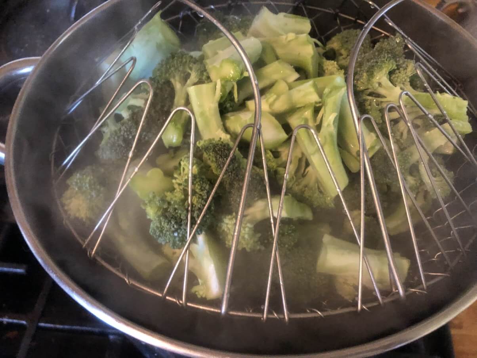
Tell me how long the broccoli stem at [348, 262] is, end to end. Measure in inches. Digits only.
2.3
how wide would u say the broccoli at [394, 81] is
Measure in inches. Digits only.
2.4
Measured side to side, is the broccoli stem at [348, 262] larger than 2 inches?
no
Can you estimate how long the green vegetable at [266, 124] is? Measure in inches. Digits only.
1.8
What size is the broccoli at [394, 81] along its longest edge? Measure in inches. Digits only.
3.5
